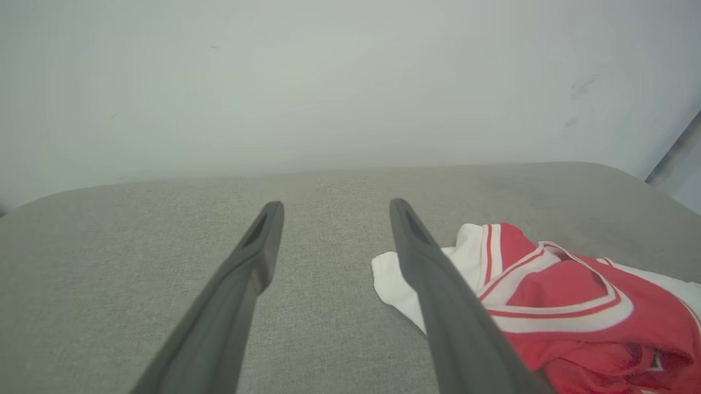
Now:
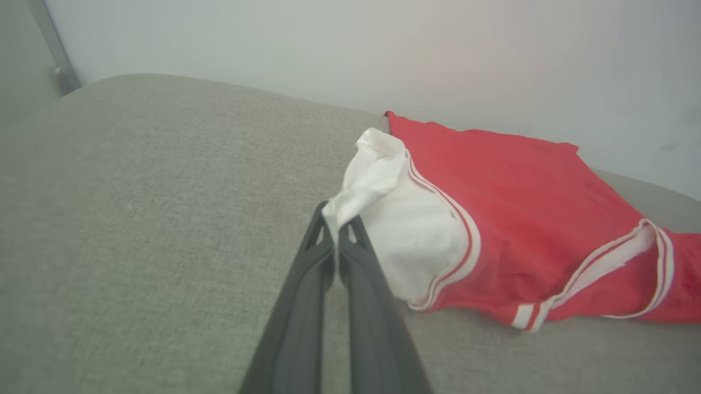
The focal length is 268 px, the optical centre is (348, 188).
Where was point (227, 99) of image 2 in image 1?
[130, 206]
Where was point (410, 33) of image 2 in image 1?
[305, 89]
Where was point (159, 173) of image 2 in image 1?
[58, 317]
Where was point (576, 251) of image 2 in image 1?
hidden
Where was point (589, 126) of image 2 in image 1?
[494, 125]
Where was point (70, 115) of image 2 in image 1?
out of view
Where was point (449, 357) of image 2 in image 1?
out of view
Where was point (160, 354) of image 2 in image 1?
out of view
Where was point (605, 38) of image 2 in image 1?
[479, 50]
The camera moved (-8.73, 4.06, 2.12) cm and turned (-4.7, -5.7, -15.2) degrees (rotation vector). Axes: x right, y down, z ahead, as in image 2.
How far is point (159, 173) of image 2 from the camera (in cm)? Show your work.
Match in image 1: (58, 317)
Lens distortion: too large to triangulate
Depth by eye ≈ 22.8 cm
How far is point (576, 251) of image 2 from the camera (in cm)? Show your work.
Match in image 1: hidden, so can't triangulate
Depth by eye ≈ 21.0 cm
